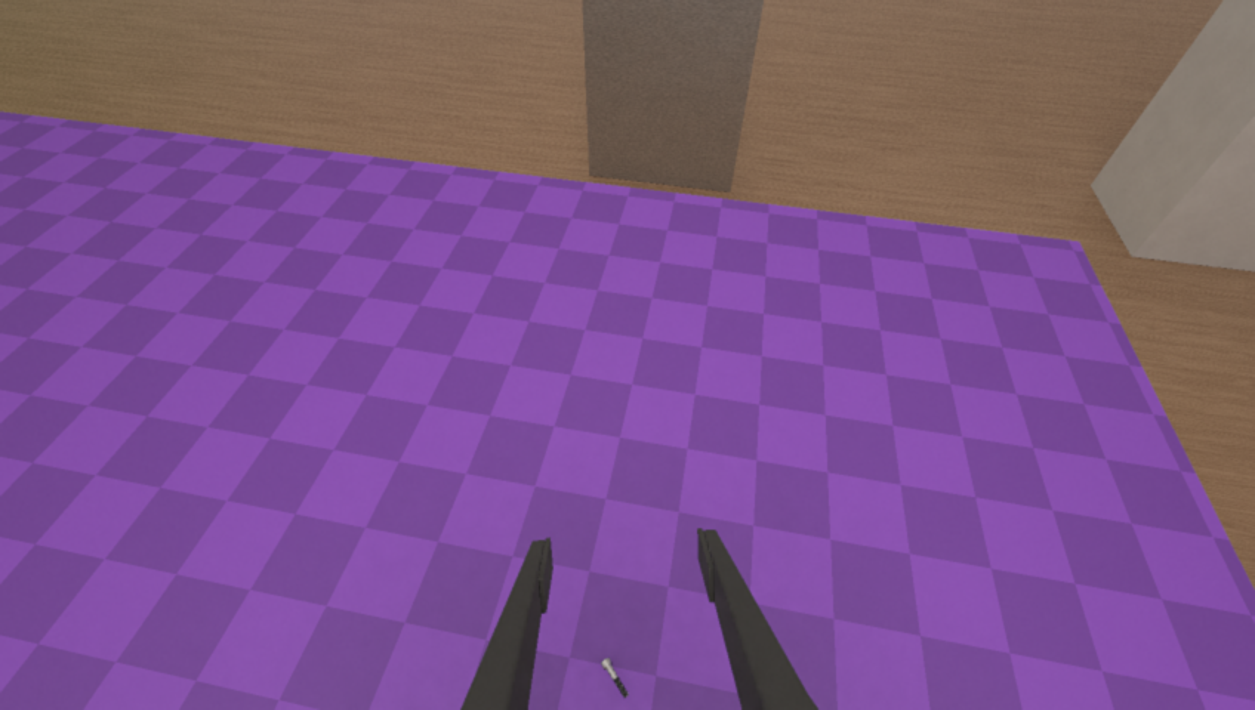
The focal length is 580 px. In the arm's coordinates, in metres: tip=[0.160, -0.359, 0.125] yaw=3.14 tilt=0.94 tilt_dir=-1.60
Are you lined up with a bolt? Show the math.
Bolt: pixel (614, 676)
Going straight down, the gripper lands at: (621, 681)
Error right in the image ≈ -0.002 m
Error up in the image ≈ 0.002 m
Image right, in the arm's axes = (cos(yaw), sin(yaw)) = (cos(3.14), sin(3.14)) = (-1.000, 0.002)
Image up, in the arm's axes = (-sin(yaw), cos(yaw)) = (-0.002, -1.000)
Move = error right · image right + error up · image up = -0.002 · (-1.000, 0.002) + 0.002 · (-0.002, -1.000) = (0.002, -0.002) m
New position = tip + move = (0.160, -0.359) + (0.002, -0.002) = (0.162, -0.361) m
Distance to move = √(0.002² + (-0.002)²) = 0.003 m
Lined up (within 0.02 m)? 0.003 < 0.02, so yes
